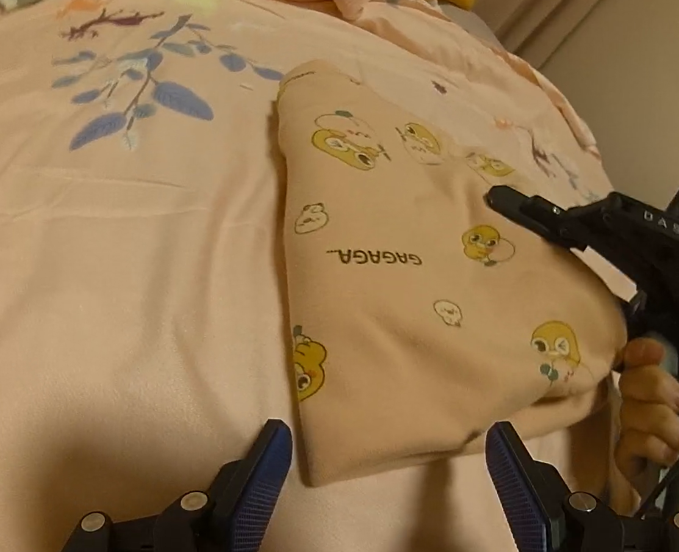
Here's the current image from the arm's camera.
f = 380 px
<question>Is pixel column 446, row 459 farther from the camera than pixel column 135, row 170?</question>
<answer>No.</answer>
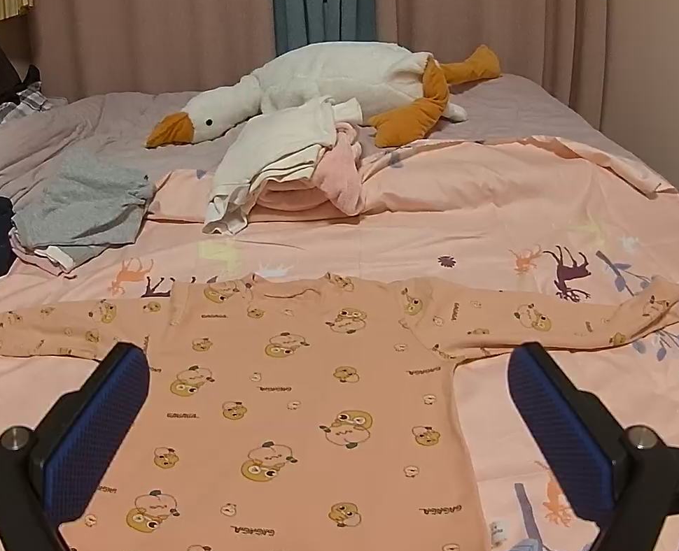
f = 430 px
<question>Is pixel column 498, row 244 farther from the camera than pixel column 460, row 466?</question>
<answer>Yes.</answer>
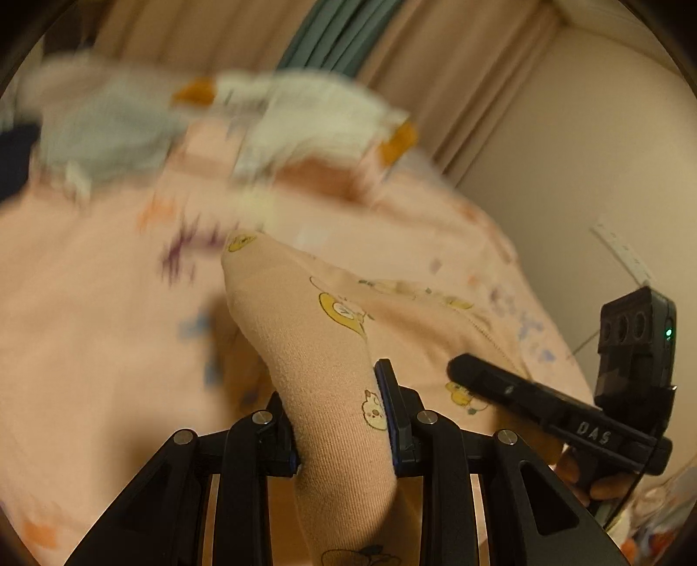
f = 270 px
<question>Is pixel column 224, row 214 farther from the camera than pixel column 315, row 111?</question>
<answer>No.</answer>
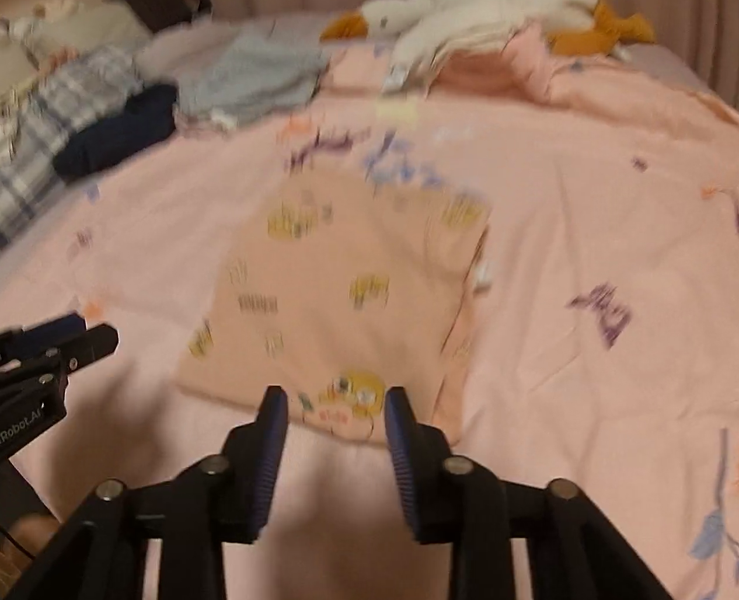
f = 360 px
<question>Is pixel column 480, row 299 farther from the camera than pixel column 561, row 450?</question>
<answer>Yes.</answer>
